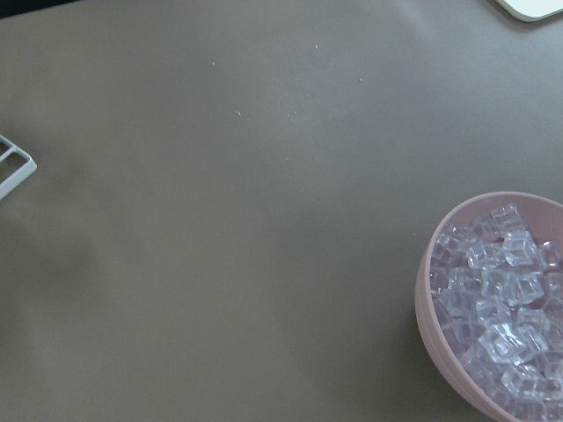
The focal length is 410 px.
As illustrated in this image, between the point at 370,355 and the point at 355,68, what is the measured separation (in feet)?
1.252

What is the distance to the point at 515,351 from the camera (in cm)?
33.2

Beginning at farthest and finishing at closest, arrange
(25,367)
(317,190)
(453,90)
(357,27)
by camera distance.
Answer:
(357,27) > (453,90) > (317,190) > (25,367)

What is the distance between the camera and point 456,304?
34.4cm

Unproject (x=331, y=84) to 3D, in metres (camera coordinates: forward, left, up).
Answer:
(0.543, -0.065, 0.171)

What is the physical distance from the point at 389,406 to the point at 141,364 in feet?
0.715

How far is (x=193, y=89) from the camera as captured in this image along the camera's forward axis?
51.7 cm

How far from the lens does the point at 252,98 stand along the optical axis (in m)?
0.519

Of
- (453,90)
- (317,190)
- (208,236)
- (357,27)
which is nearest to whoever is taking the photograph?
(208,236)

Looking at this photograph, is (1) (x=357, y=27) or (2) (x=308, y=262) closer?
(2) (x=308, y=262)

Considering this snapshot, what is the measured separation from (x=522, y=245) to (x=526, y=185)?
16.6 centimetres

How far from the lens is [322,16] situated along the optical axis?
0.612 metres

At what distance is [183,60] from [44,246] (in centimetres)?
29.2

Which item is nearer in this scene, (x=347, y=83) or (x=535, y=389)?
(x=535, y=389)

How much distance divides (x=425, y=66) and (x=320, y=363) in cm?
43.7

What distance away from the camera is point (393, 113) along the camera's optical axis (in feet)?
1.732

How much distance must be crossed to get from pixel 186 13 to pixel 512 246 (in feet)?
1.693

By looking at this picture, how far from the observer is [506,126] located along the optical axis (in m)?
0.536

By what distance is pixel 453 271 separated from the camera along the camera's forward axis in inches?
13.89

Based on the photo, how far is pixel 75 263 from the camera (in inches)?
15.43

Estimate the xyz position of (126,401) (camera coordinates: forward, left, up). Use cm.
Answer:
(33.8, 12.9, -15.6)

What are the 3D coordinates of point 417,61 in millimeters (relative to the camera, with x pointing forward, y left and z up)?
(582, -193, 216)

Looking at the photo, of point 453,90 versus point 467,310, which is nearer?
point 467,310
